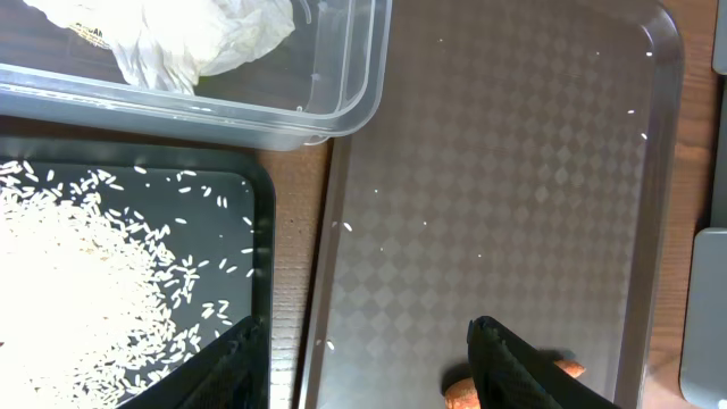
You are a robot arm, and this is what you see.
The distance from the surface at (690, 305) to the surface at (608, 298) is 107 mm.
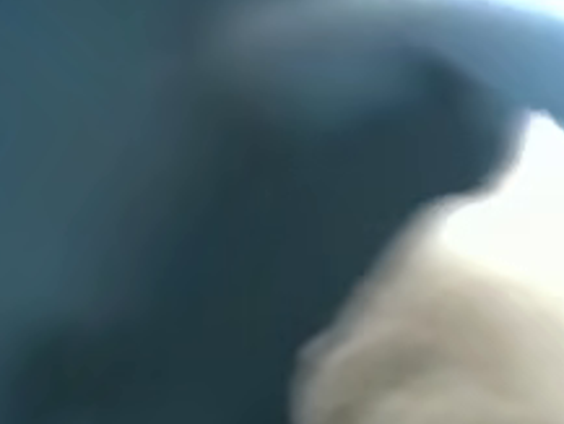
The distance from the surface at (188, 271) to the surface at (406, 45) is 52 mm.
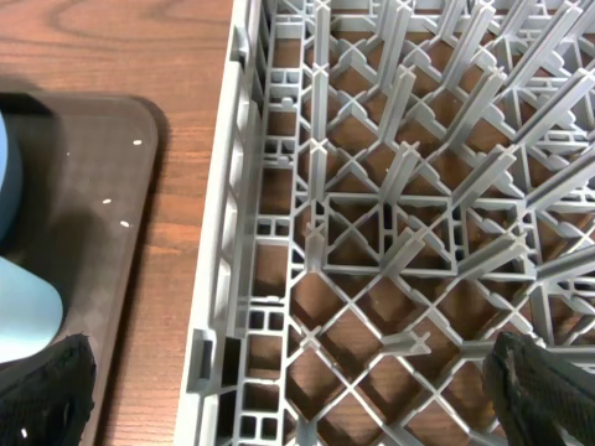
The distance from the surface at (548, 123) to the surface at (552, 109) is 16 mm.
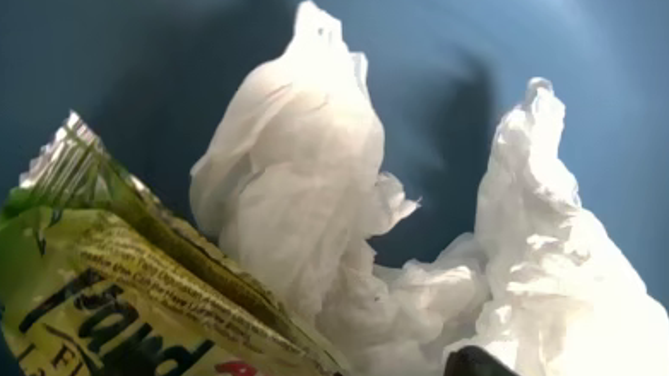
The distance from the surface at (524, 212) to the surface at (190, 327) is 72 mm.
